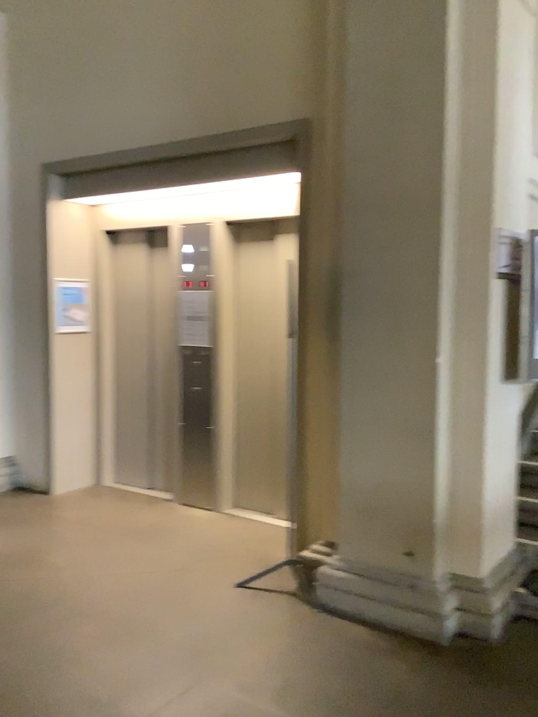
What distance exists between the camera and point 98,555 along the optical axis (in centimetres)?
418

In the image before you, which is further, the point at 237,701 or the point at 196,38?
the point at 196,38

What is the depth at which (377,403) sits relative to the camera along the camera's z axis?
11.1ft

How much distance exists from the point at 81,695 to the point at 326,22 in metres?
3.44

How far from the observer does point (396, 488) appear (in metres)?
3.35

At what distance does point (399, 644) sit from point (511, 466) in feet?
3.66

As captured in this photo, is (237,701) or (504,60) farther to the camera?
(504,60)

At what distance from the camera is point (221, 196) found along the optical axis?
15.8 ft

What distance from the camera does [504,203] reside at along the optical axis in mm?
3314

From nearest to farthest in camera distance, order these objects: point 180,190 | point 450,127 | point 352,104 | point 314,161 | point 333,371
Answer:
1. point 450,127
2. point 352,104
3. point 333,371
4. point 314,161
5. point 180,190

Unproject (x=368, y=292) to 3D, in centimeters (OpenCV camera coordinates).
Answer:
(50, -33, 337)

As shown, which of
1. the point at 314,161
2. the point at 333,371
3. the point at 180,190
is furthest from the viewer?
the point at 180,190

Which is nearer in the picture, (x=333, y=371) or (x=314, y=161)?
(x=333, y=371)

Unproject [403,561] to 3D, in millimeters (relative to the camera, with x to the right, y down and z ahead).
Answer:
(663, 1006, 3352)

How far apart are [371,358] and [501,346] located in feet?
2.10

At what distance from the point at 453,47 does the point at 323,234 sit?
113 cm

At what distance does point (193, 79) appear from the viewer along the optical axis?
449 cm

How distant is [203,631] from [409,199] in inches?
90.1

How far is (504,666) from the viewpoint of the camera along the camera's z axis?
2.96m

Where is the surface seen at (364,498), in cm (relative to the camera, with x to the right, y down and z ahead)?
(49, 71, 346)

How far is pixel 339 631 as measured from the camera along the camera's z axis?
3252 mm

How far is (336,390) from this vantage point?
3566 millimetres

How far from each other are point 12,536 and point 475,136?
3708mm
